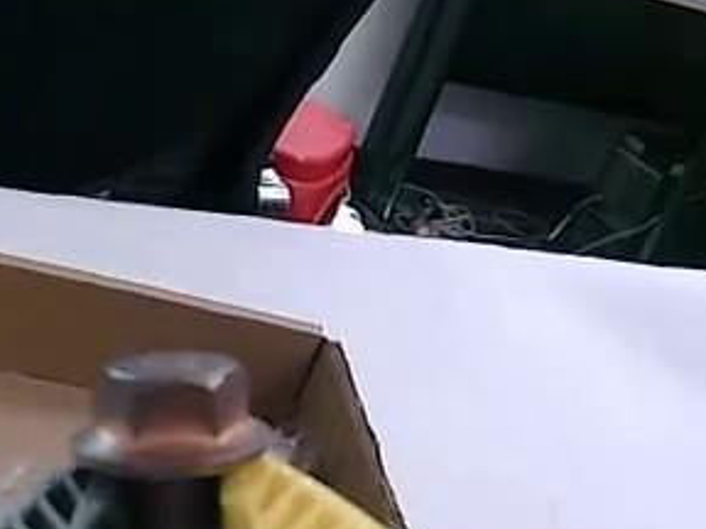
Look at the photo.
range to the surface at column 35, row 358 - 364 millimeters
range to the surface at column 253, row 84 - 721 millimeters
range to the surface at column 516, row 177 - 2308 millimeters
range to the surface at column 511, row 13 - 2042 millimeters
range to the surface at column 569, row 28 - 2089 millimeters
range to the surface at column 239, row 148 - 761 millimeters
